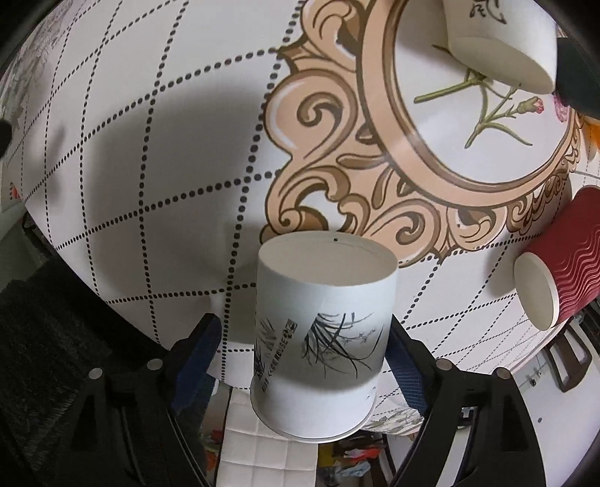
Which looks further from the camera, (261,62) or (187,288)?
(187,288)

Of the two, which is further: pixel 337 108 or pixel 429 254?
pixel 429 254

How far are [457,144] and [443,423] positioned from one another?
0.118 m

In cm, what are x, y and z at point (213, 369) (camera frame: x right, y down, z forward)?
(-7.2, 9.8, 17.0)

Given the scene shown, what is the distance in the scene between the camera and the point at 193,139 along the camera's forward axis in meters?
0.087

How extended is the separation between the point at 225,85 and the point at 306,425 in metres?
0.154

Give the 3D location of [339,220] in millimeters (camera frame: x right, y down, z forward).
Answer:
(20, -16, 107)

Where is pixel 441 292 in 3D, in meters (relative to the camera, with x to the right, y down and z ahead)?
(0.095, 0.025, 0.130)

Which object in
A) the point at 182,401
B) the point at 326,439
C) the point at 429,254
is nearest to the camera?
the point at 182,401

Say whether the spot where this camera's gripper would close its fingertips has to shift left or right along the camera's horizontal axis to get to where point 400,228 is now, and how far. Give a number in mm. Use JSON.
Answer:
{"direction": "right", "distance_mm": 51}

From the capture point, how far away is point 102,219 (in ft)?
0.342

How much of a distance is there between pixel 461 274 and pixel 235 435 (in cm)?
93.4

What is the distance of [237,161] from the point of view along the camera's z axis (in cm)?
9.3

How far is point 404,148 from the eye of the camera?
8.9 cm

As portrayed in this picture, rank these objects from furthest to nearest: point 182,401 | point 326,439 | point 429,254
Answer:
point 429,254 > point 326,439 > point 182,401

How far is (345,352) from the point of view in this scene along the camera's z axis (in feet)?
0.250

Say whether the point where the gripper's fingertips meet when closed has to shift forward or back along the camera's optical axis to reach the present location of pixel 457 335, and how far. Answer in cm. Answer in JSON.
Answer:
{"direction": "forward", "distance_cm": 2.5}

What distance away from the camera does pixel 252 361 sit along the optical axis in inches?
6.37

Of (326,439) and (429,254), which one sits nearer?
(326,439)

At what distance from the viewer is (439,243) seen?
4.44 inches

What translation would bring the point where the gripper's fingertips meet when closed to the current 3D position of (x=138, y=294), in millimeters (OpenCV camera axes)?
(-112, -9, 2)

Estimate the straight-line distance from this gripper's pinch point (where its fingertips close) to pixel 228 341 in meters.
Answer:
0.061

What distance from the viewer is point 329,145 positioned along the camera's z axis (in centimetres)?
9.0

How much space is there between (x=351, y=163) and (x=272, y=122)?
1.51 inches

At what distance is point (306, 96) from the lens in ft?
0.260

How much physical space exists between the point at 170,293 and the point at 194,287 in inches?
0.80

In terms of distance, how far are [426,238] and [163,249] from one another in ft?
0.475
